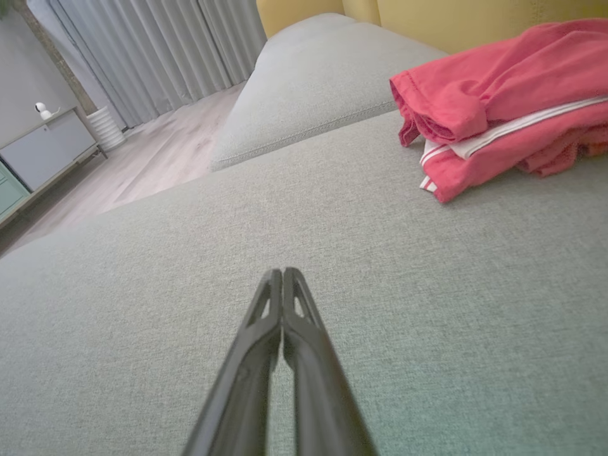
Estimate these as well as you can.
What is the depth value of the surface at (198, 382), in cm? 18.1 cm
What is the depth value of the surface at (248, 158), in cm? 62.0 cm
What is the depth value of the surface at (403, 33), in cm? 106.1 cm
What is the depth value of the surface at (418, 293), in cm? 18.4 cm
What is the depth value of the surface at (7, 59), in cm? 232.7 cm
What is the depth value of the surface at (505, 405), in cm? 13.5 cm
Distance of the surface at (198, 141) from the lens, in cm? 214.8 cm
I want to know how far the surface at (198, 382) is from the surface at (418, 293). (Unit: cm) 14.3 cm
